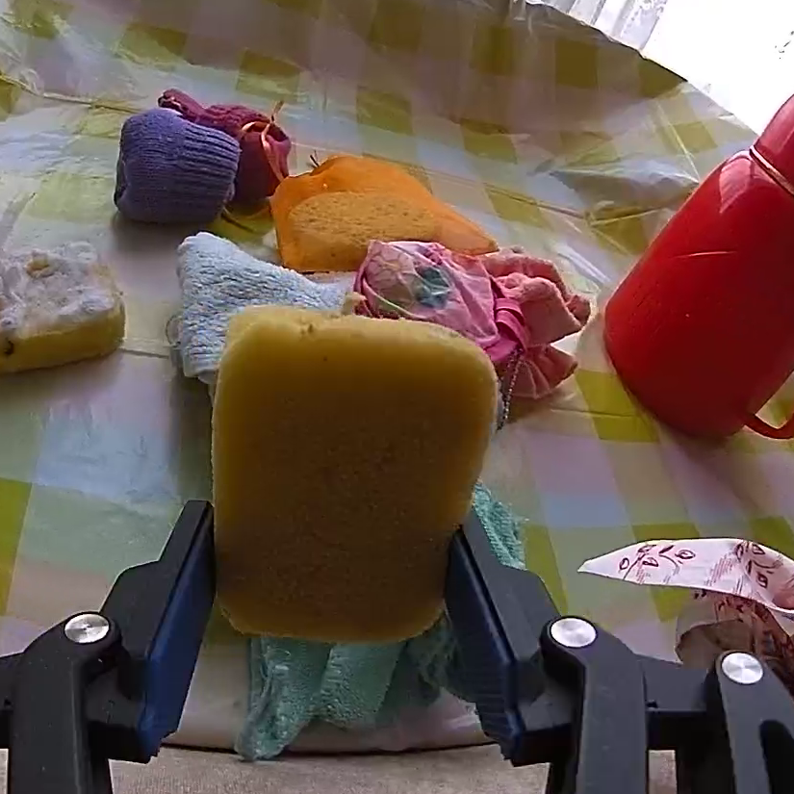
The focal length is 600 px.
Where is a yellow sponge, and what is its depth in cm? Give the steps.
Location: (349, 426)
Edges: (213, 464), (470, 492)
Size in pixels = sqrt((470 - 213)^2 + (492 - 464)^2) = 259 px
Physical size: about 4.6 cm
Distance = focal length * physical size / size in pixels = 600 * 4.6 / 259 = 10.7 cm
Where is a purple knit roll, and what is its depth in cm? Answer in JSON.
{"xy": [173, 166], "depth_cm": 29.8}
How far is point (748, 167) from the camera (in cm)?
27.2
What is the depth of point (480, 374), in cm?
9.8
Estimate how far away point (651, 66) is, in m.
0.554
